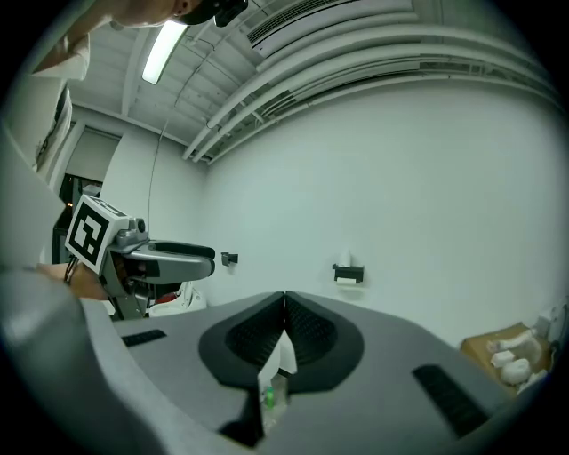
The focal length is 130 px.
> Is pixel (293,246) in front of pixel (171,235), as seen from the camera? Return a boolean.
True
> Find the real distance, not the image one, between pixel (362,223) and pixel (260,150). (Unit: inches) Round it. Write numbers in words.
Fifty inches.
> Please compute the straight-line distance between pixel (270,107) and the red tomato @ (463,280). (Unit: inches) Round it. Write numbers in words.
Not visible.
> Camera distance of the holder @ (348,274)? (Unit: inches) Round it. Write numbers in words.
Twenty-six inches.
